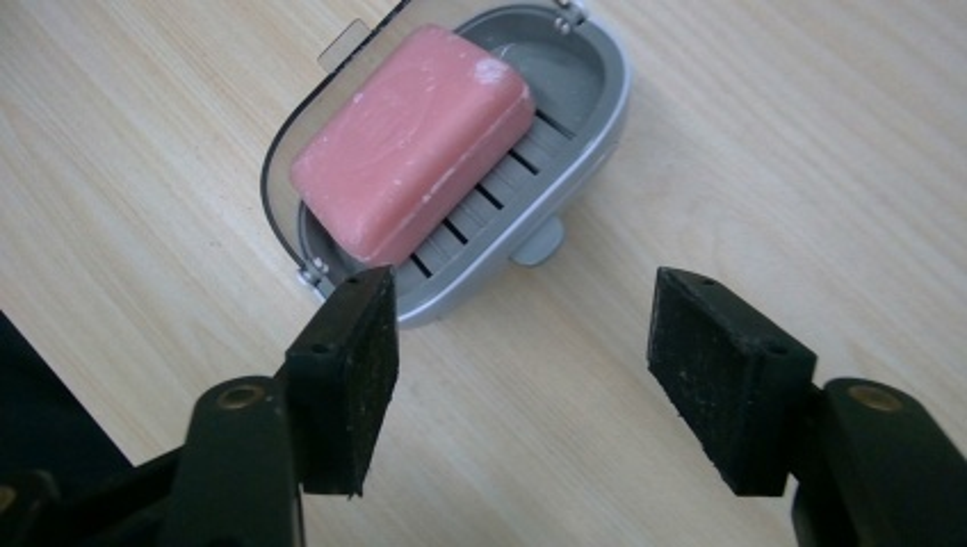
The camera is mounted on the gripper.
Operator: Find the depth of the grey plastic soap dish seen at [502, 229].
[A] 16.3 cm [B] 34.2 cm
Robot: A
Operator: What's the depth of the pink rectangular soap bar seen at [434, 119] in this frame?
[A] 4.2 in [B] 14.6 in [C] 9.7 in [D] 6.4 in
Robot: D
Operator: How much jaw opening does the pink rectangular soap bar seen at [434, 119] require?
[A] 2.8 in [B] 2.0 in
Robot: B
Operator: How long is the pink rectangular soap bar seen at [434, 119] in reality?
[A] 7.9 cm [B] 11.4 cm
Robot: A
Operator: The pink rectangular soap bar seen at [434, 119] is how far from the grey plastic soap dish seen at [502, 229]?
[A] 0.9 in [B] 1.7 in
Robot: B
